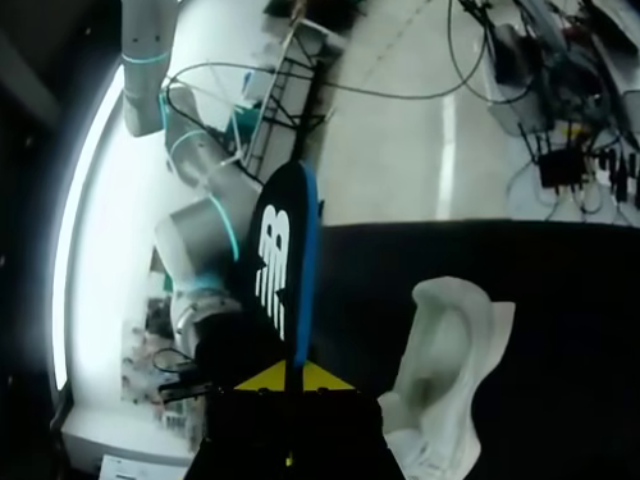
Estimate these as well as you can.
The shoe seen at <448, 380> lies at a distance from the spot at pixel <114, 420> of about 13 ft.
The spot at pixel <114, 420> is at a depth of 7 ft.
Between the shoe seen at <448, 380> and the spot at pixel <371, 109>, the nearer to the camera turns out to be the shoe seen at <448, 380>.
From the spot at pixel <169, 435> to the spot at pixel <444, 430> it is 12 ft.
The camera sees the spot at pixel <105, 168> at a depth of 8 ft.
Weighing the spot at pixel <169, 435> against the spot at pixel <444, 430> for camera distance, the nearer is the spot at pixel <444, 430>.
